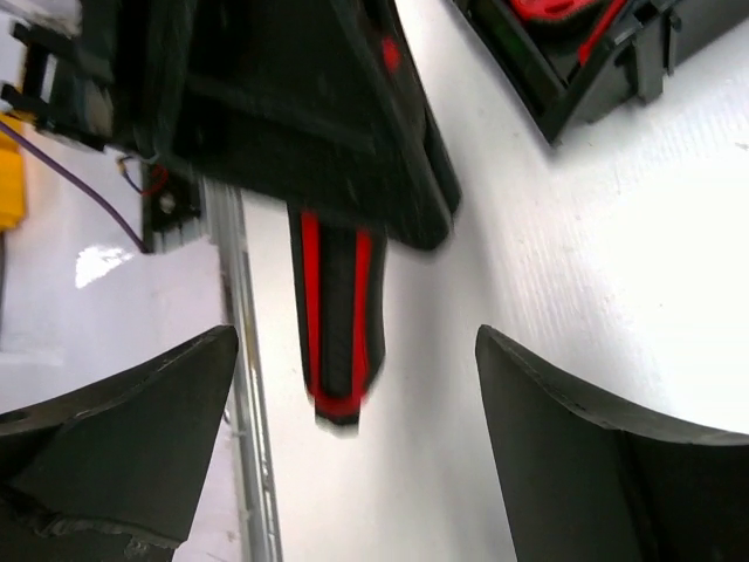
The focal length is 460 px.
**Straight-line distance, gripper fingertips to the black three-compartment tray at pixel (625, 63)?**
approximately 0.185 m

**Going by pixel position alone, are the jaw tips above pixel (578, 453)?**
yes

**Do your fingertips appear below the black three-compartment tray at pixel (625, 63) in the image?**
yes

